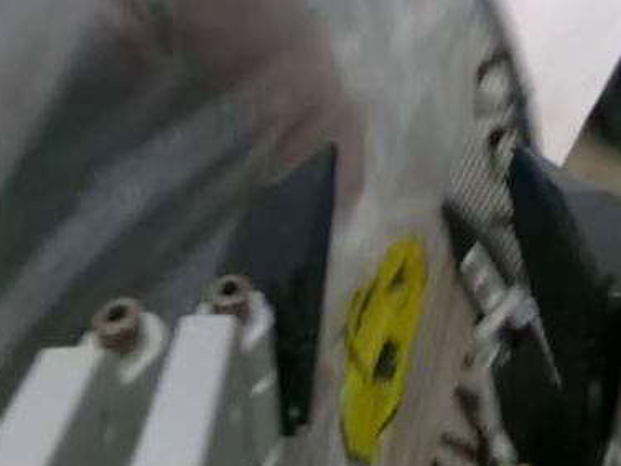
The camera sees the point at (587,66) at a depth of 67.7 cm.
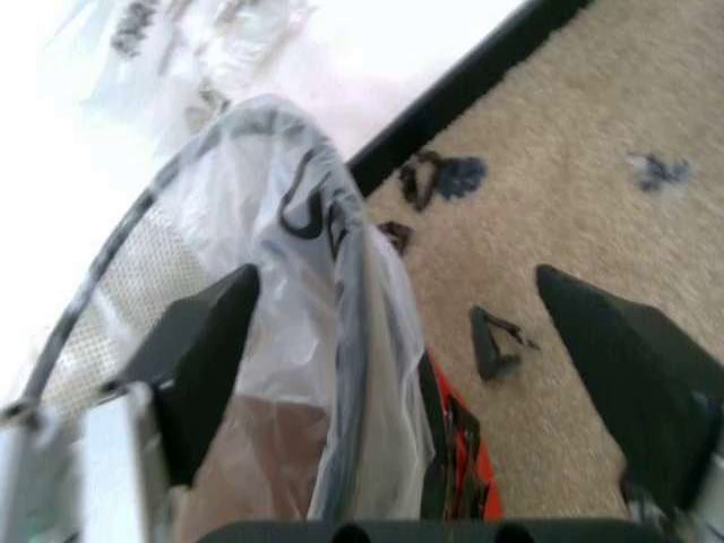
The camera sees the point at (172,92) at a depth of 29.2 cm.
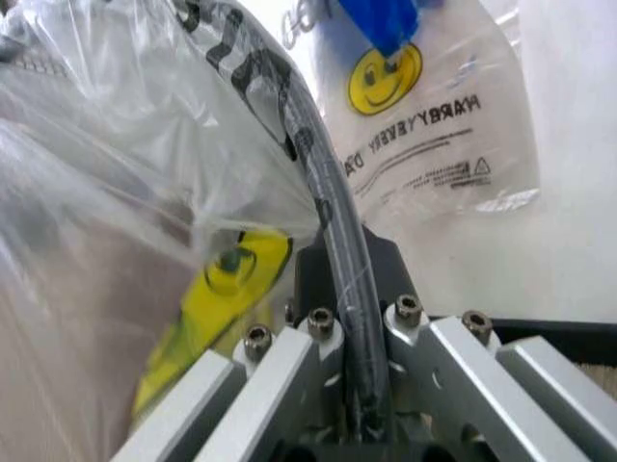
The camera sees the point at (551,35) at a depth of 30.7 cm.
